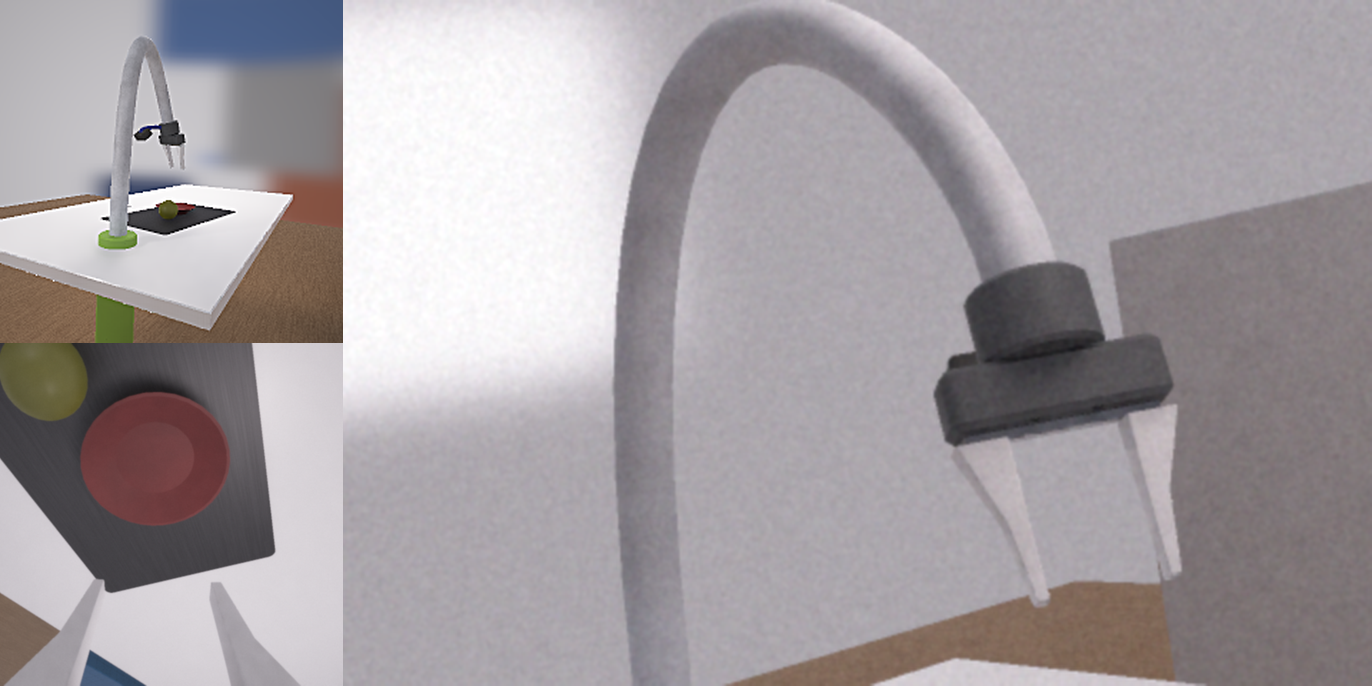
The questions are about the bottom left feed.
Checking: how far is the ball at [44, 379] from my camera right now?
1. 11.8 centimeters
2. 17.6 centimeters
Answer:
2
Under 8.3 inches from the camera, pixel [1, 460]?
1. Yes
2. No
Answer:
2
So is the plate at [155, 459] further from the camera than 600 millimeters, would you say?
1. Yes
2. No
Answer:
2
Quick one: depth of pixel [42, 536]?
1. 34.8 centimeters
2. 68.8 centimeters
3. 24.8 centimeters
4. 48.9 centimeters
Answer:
1
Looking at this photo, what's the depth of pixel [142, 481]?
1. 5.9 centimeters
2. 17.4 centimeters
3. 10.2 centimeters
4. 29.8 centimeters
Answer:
4
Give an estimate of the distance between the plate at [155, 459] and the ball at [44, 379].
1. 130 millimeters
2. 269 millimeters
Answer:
1
